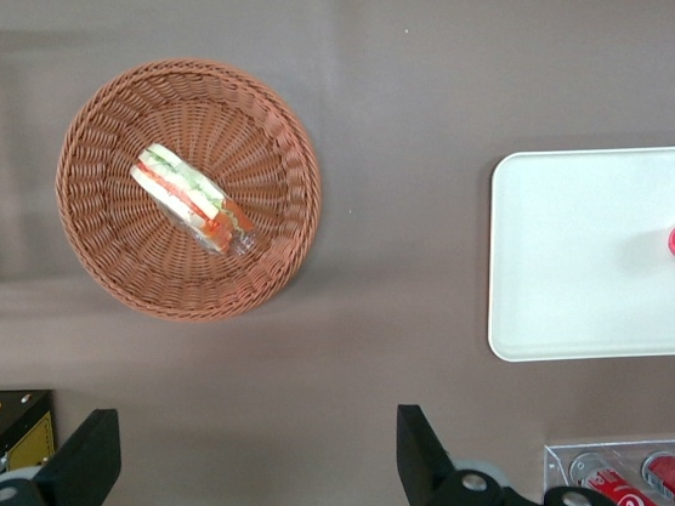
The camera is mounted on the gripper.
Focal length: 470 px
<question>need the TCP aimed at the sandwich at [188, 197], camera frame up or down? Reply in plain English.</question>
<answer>It's up.</answer>
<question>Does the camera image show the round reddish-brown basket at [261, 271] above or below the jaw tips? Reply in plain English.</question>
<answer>In the camera image, the round reddish-brown basket at [261, 271] is above the jaw tips.</answer>
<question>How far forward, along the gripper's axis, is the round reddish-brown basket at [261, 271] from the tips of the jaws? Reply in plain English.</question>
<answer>Close to 0.398 m.</answer>
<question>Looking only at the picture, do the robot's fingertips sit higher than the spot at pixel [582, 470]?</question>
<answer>Yes.</answer>
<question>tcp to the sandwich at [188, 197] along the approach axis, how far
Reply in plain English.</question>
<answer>0.323 m or so.</answer>
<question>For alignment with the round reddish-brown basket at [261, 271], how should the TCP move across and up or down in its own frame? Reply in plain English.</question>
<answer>It's 0.020 m to the left and 0.050 m down.</answer>
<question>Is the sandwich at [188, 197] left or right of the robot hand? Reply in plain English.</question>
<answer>Hmm, left.</answer>
